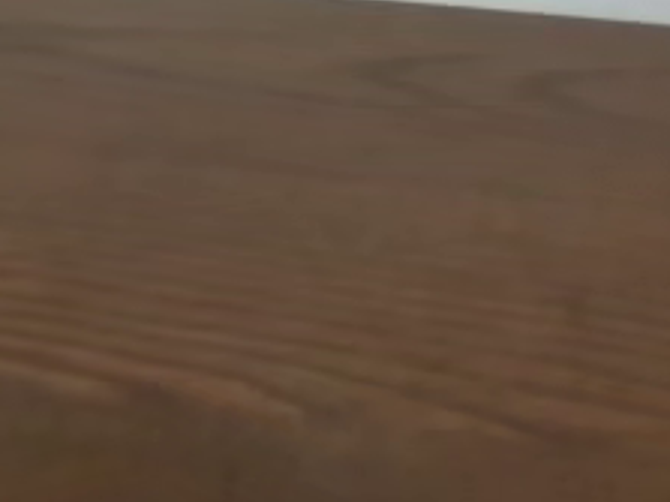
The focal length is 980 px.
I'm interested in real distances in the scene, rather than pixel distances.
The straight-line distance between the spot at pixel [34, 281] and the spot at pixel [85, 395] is 0.06 m.
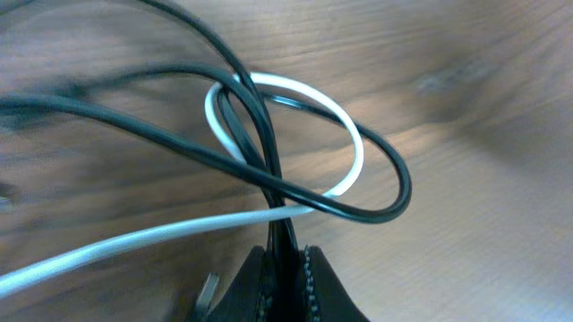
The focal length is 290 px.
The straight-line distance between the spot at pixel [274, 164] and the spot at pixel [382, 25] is 0.15 m.
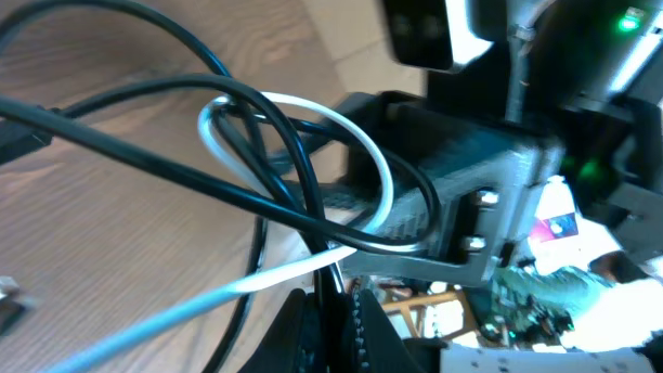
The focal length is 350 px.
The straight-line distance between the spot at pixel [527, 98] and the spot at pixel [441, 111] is 0.07 m.
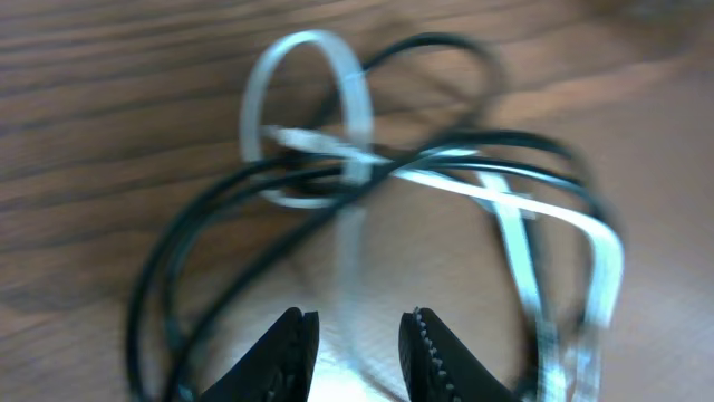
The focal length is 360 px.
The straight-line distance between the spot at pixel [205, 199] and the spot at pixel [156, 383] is 0.07 m.
